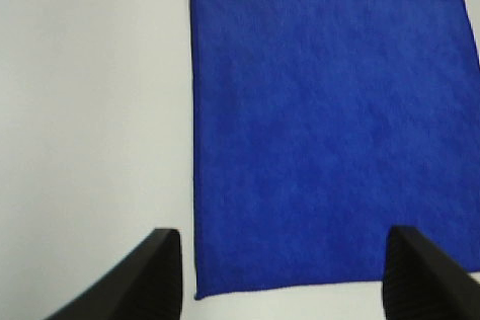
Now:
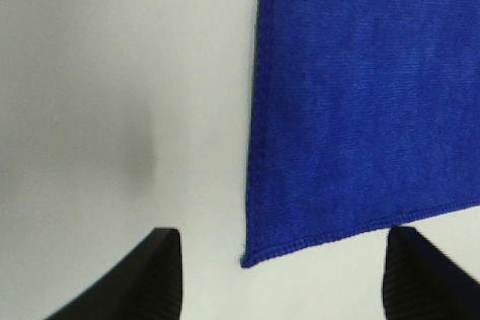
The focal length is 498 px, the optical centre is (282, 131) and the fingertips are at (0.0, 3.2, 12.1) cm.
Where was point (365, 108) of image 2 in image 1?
[259, 214]
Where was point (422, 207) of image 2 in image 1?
[313, 276]
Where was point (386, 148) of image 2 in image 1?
[278, 238]
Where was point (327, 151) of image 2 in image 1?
[239, 237]
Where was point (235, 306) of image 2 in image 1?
out of view
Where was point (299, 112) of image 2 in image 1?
[219, 216]
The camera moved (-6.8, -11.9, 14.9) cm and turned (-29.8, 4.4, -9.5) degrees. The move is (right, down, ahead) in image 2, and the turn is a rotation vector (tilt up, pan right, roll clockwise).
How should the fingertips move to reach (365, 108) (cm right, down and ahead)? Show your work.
Same point in image 1: (259, 214)
Lens distortion: small
Without the rotation = (259, 214) rotated by (29.8, -4.4, 9.5) degrees = (226, -62)
Disparity in y = -62 − 108 = -170 px
Pixels from centre = -62 − 131 = -193 px
Depth = (focal length × move down − pixels from centre × move ahead) / disparity = (498 × (-11.9) − (-193) × 14.9) / (-170) = (-5926.2 − (-2875.7)) / (-170) = -3050.5 / (-170) = 17.9 cm
Right of the camera = (x − centre x) × depth / focal length = (365 − 282) × 17.9 / 498 = 3.0 cm
Down from the camera = (y − centre y) × depth / focal length = (108 − 131) × 17.9 / 498 = -0.8 cm
Offset = (right, down, depth) − fingertips = (3.0, -0.8, 17.9) − (0.0, 3.2, 12.1) = (3.0, -4.0, 5.8) cm
Between the fingers? no
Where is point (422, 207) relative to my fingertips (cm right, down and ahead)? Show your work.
Same point in image 1: (313, 276)
Lens distortion: small
Without the rotation = (313, 276) rotated by (29.8, -4.4, 9.5) degrees = (272, 12)
Disparity in y = 12 − 207 = -195 px
Pixels from centre = 12 − 131 = -119 px
Depth = (focal length × move down − pixels from centre × move ahead) / disparity = (498 × (-11.9) − (-119) × 14.9) / (-195) = (-5926.2 − (-1773.1)) / (-195) = -4153.1 / (-195) = 21.3 cm
Right of the camera = (x − centre x) × depth / focal length = (422 − 282) × 21.3 / 498 = 6.0 cm
Down from the camera = (y − centre y) × depth / focal length = (207 − 131) × 21.3 / 498 = 3.3 cm
Offset = (right, down, depth) − fingertips = (6.0, 3.3, 21.3) − (0.0, 3.2, 12.1) = (6.0, 0.1, 9.2) cm
Between the fingers? no
